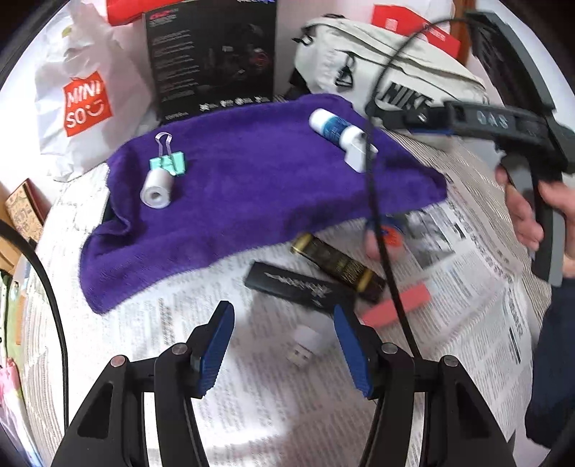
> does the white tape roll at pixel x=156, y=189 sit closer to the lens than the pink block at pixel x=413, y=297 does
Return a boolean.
False
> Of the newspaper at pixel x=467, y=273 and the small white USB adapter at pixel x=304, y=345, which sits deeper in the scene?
That's the newspaper.
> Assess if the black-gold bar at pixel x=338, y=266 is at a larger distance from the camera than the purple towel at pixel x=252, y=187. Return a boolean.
False
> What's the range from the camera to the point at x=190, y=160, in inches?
About 9.4 inches.
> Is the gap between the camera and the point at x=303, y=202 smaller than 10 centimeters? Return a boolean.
False
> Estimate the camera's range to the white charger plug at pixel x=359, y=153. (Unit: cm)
Its depth is about 21.6 centimeters.
